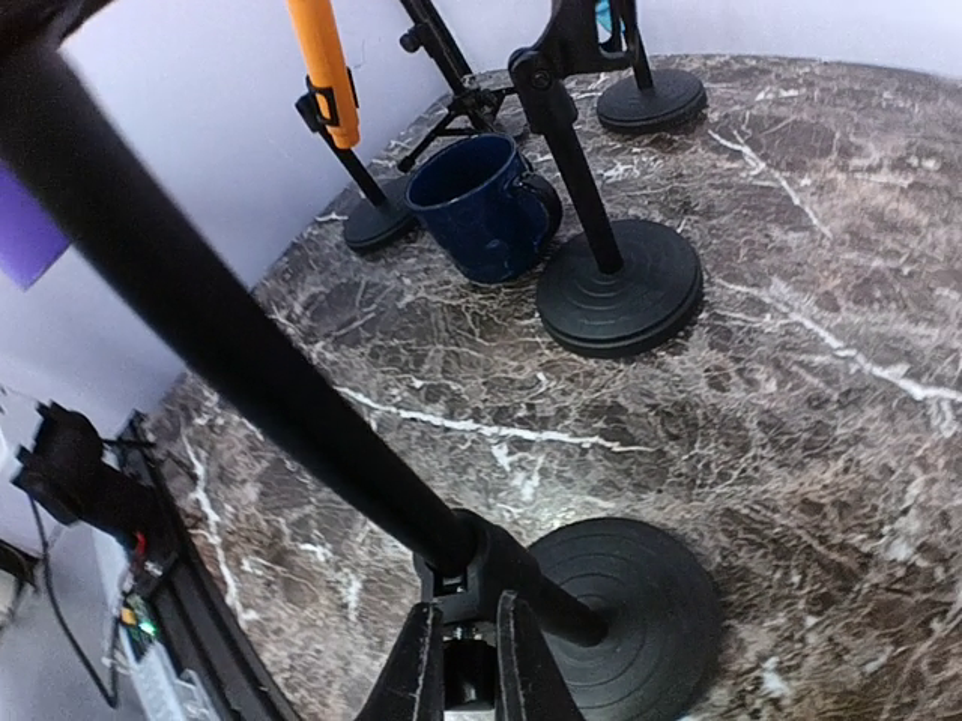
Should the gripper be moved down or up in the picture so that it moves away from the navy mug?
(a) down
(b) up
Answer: (a) down
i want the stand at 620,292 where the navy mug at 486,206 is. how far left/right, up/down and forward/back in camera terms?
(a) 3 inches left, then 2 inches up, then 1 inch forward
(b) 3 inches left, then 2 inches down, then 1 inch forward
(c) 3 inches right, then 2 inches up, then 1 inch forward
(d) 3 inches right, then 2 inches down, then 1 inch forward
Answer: (a) 3 inches left, then 2 inches up, then 1 inch forward
